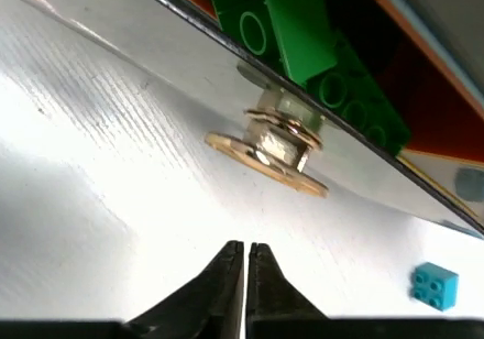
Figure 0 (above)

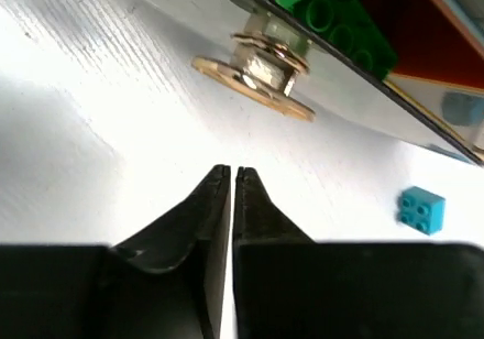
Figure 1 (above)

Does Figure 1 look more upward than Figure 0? no
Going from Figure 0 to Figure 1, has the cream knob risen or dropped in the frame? risen
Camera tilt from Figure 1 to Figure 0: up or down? up
